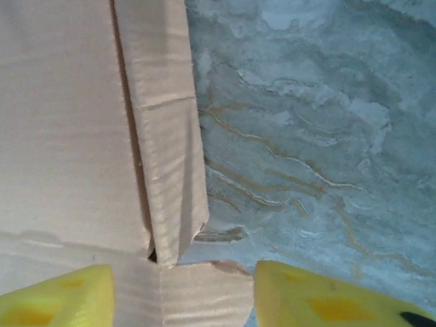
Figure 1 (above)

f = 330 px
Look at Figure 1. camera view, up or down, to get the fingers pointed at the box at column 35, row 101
up
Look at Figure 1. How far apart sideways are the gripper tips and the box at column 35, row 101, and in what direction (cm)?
left: 5.0
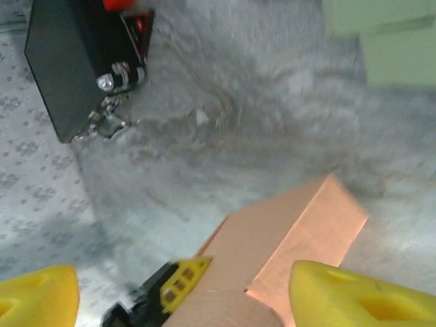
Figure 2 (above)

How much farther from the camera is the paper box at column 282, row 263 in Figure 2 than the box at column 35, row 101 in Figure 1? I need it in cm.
8.3
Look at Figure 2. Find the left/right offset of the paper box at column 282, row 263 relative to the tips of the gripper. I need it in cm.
right: 5.9
